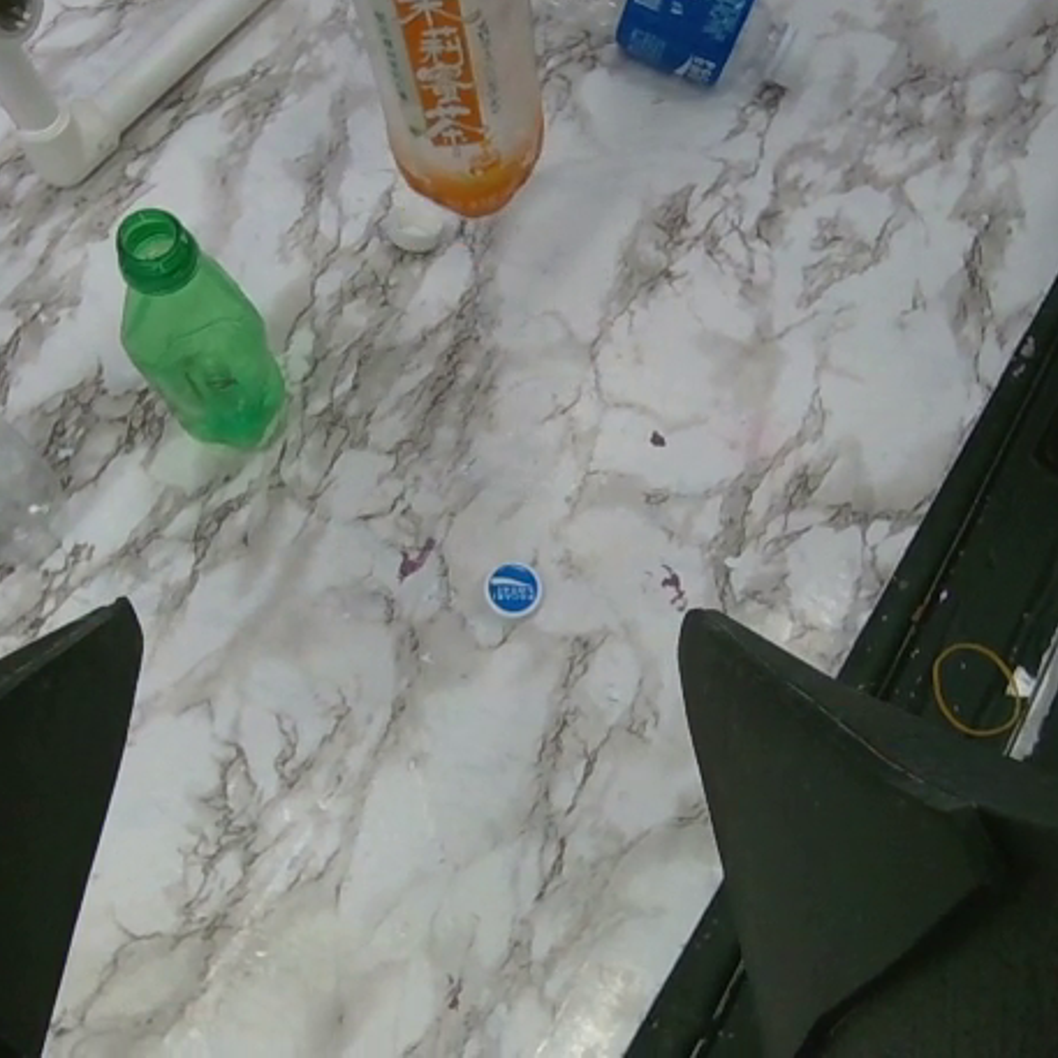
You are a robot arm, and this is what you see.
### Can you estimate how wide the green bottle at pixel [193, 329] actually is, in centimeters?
The physical width of the green bottle at pixel [193, 329] comes out to 5.7 cm.

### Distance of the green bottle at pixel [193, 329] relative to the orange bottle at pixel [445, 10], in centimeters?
Between the orange bottle at pixel [445, 10] and the green bottle at pixel [193, 329], the distance is 16.2 cm.

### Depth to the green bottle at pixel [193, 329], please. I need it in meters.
From where the picture was taken, the green bottle at pixel [193, 329] is about 0.383 m away.

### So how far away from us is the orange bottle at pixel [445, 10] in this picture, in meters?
The range from the camera to the orange bottle at pixel [445, 10] is 0.305 m.

